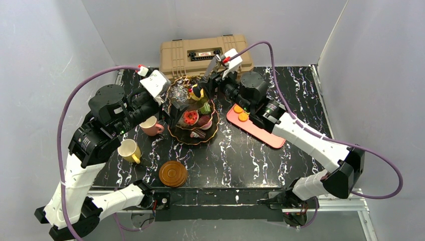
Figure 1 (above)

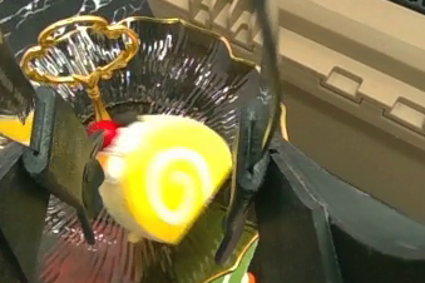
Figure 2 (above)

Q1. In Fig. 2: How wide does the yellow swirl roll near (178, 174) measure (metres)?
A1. Maybe 0.054 m.

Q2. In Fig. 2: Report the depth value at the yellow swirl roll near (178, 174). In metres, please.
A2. Maybe 0.253 m.

